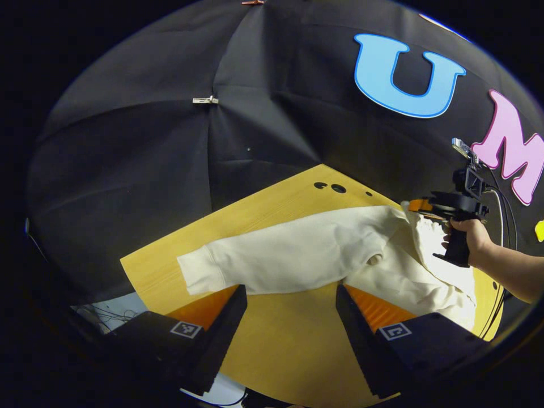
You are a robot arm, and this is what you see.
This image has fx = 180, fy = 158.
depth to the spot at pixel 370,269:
30.5 centimetres
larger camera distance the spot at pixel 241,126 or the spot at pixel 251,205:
the spot at pixel 241,126
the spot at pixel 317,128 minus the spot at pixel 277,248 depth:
28.1 centimetres
